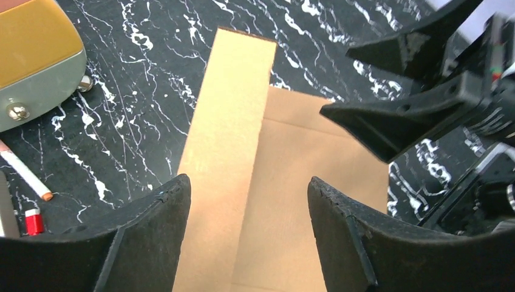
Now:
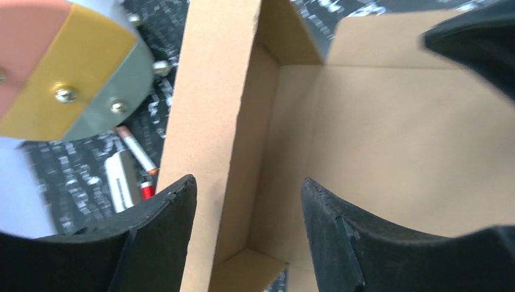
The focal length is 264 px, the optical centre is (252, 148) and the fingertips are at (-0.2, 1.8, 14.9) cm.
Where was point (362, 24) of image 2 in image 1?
[279, 93]
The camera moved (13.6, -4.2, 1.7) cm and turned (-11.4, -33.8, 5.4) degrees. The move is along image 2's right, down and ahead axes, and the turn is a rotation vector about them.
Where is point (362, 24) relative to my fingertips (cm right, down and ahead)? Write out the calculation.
In image 1: (279, 93)
Lens distortion: small
Corrected for the turn = (279, 93) rotated by (11.4, 33.8, -5.4) degrees = (470, -5)
Disparity in x = 470 - 362 = 108 px
Pixels from centre = 470 - 252 = 218 px
Depth = (focal length * move right - pixels from centre * move ahead) / disparity = (264 * 13.6 - 218 * 1.7) / 108 = (3590.4 - 370.6) / 108 = 3219.8 / 108 = 29.8 cm
Right of the camera ≈ 12.6 cm
Down from the camera ≈ -14.2 cm
From the fingertips = (right, down, depth) - fingertips = (12.6, -14.2, 29.8) - (-0.2, 1.8, 14.9) = (12.8, -16.0, 14.9) cm
Between the fingers? no
